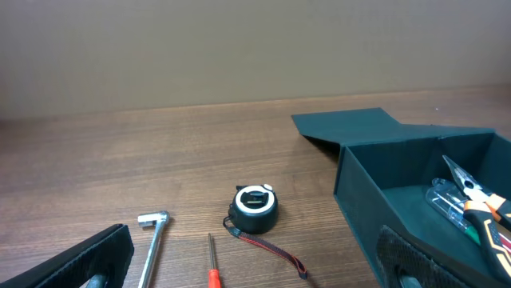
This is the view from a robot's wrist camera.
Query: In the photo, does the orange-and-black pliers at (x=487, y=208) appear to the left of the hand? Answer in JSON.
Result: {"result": false}
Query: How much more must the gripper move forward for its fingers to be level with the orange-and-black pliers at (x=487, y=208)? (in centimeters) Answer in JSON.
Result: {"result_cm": 13.3}
